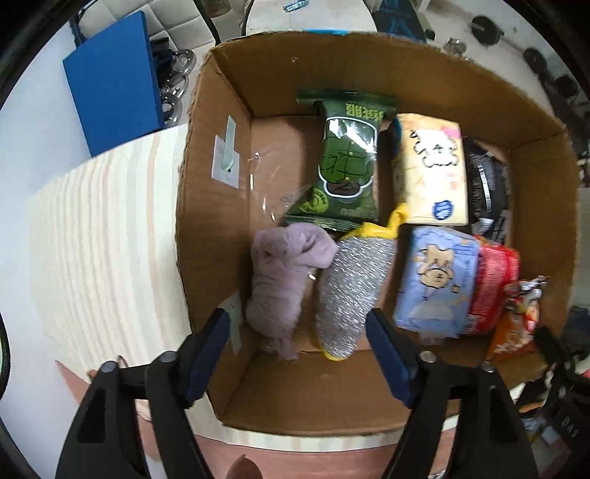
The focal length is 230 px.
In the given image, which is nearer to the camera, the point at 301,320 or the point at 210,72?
the point at 210,72

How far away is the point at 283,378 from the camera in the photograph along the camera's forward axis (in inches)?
6.34

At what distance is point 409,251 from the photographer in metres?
0.171

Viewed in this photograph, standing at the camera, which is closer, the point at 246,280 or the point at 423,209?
the point at 423,209

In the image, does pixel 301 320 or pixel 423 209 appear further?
pixel 301 320

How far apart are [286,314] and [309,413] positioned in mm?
75

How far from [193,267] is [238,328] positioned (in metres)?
0.074

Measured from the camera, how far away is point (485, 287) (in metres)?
0.147

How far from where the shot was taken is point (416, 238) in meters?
0.166

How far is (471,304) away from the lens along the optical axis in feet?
0.501

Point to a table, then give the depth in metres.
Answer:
(110, 235), 0.217 metres

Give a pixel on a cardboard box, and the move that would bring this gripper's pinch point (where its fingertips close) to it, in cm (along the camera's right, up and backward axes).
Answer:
(206, 206), offset (-4.9, 6.0, 1.1)

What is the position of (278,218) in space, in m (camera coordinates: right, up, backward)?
(-0.013, 0.027, -0.191)

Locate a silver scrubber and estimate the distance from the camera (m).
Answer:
(350, 291), 0.153 m

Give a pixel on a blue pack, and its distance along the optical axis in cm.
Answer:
[435,284], 16.1 cm

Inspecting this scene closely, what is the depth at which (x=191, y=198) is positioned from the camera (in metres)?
0.105

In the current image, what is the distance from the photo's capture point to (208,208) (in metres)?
0.123

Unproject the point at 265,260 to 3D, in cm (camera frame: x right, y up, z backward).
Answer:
(-2.0, -0.7, -15.9)

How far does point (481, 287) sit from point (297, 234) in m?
0.170

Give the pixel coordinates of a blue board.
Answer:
(110, 80)

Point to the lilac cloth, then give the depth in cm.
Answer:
[284,279], 15.6 cm

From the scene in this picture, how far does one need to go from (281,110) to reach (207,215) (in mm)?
116

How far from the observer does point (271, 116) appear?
178 millimetres
